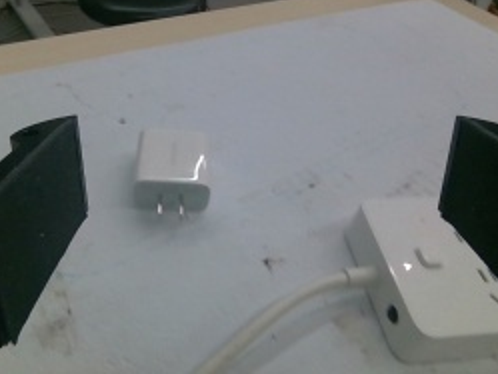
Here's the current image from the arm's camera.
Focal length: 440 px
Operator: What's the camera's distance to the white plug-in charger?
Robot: about 0.273 meters
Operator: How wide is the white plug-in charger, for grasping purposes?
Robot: about 0.042 meters
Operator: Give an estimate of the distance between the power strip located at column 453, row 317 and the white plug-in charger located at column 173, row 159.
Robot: about 0.174 meters
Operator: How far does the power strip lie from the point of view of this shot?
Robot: about 0.214 meters
